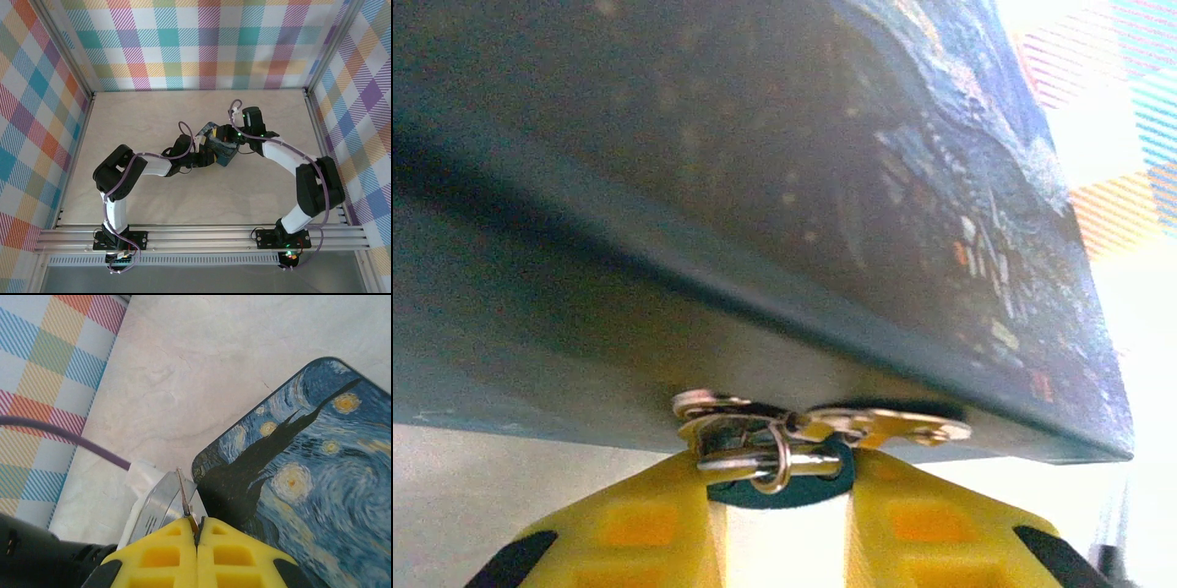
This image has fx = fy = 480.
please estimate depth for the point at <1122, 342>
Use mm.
around 547mm

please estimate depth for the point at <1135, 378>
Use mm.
around 550mm

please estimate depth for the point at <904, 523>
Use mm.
around 70mm

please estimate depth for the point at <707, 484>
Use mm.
around 77mm

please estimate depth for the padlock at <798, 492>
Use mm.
around 81mm

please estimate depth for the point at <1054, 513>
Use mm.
around 326mm

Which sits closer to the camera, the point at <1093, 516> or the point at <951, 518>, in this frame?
the point at <951, 518>

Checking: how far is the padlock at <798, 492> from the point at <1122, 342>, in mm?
around 609mm

